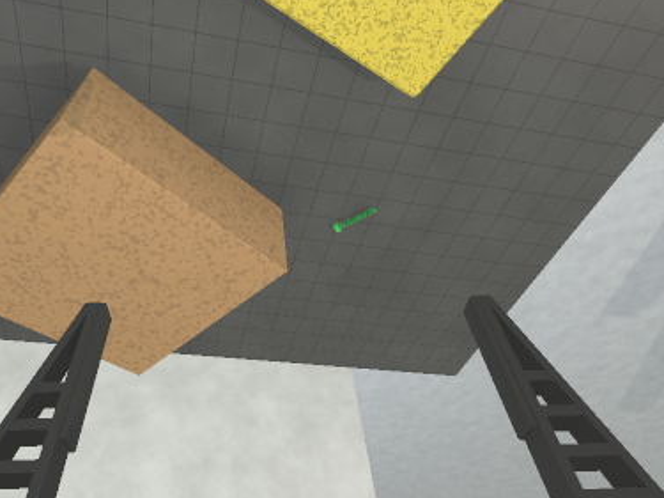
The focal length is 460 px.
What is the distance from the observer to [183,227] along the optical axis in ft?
0.911

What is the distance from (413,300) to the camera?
18.60 inches

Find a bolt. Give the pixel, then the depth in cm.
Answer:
[355,218], 37.9 cm

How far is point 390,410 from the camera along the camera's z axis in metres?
2.516

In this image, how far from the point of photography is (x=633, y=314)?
2157mm

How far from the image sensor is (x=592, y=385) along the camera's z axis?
8.398 feet

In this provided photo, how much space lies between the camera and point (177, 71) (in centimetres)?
27.4

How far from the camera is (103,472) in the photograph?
2.201 ft

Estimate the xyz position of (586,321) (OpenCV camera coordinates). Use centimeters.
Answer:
(103.4, 28.7, 215.4)

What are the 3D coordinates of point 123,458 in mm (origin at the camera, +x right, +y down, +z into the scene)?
(-322, 314, 692)

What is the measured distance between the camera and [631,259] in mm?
1896

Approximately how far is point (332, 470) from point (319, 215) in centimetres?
56.0

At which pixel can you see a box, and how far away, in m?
(117,233), 0.273 m
